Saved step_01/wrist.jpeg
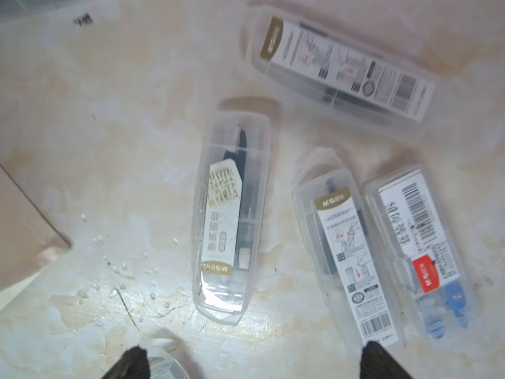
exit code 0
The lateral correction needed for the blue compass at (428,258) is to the right.
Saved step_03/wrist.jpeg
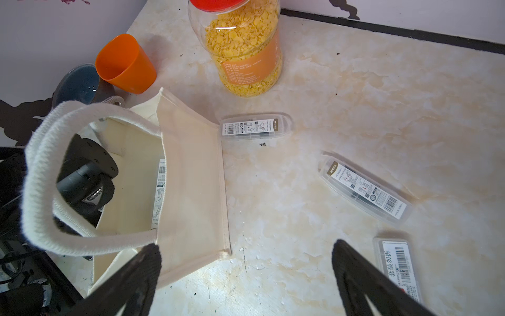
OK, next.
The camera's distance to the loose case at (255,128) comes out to 0.35 m.
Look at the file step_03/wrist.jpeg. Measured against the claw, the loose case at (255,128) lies right.
